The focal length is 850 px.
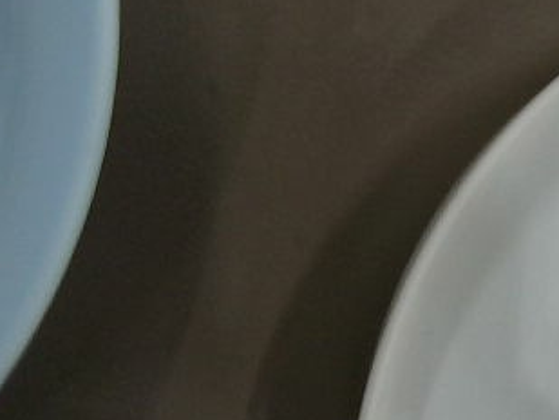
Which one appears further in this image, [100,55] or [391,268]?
[391,268]

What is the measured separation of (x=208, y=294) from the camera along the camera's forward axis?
0.498 ft

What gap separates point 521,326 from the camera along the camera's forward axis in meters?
0.165

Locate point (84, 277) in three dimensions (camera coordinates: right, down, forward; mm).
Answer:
(-32, 11, 149)

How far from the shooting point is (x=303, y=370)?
158 mm

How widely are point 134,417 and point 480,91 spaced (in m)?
0.084

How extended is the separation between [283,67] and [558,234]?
2.50 inches

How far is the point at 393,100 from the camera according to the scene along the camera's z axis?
0.498ft

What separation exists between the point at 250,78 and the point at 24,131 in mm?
37

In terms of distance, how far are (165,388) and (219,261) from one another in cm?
2.4

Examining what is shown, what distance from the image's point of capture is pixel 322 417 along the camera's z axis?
0.162 m

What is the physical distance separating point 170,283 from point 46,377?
2.5 centimetres

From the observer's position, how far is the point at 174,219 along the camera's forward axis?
14.9 centimetres

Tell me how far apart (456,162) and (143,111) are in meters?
0.058

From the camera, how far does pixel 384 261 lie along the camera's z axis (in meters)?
0.158

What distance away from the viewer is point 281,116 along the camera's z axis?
148 millimetres

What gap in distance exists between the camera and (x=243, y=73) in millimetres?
146

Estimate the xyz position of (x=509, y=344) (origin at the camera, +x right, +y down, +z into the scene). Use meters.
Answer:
(0.045, 0.026, 0.165)

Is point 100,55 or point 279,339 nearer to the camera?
point 100,55

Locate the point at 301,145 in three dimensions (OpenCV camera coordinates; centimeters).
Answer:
(0.4, -1.1, 15.0)
